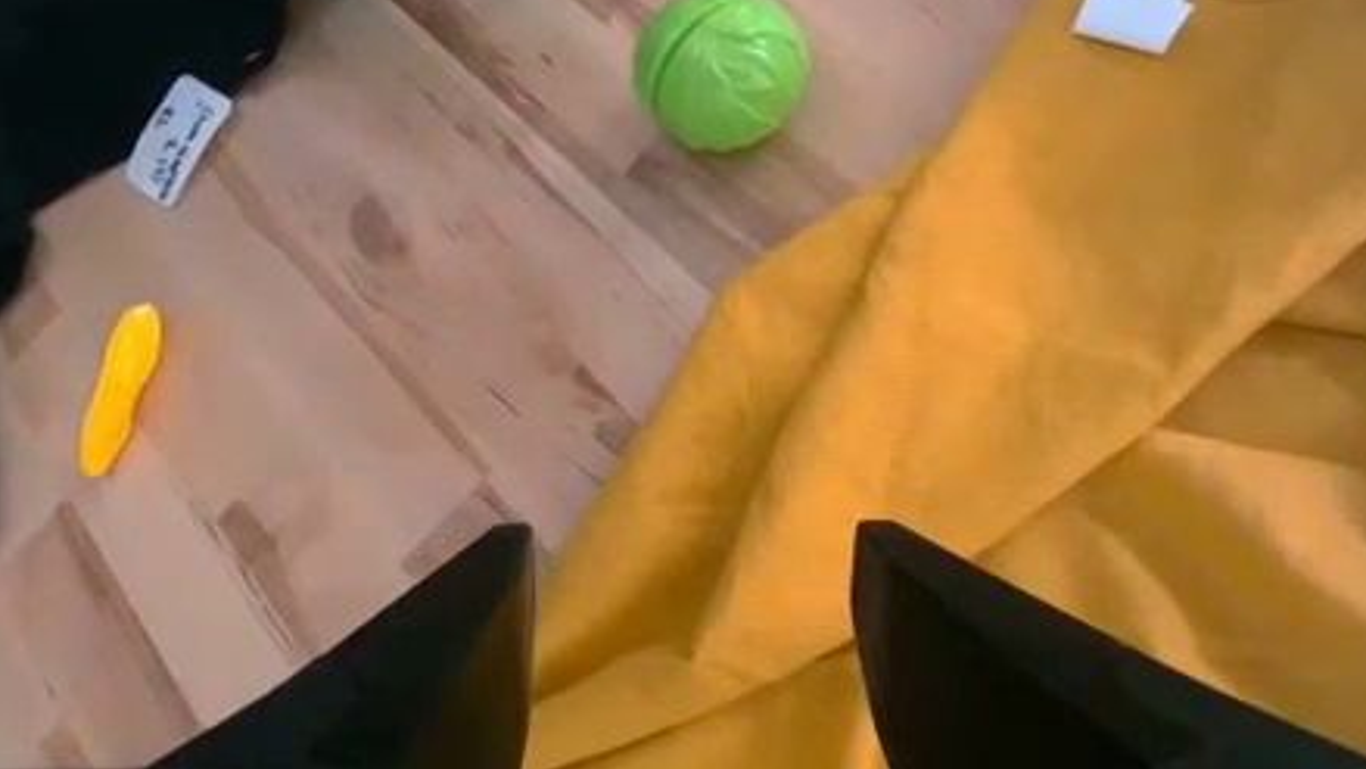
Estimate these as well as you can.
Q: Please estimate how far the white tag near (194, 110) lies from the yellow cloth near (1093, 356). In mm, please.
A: 343 millimeters
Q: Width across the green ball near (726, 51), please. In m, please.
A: 0.048 meters
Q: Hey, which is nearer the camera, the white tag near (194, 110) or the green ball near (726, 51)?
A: the green ball
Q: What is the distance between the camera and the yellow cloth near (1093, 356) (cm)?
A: 25.3 centimeters
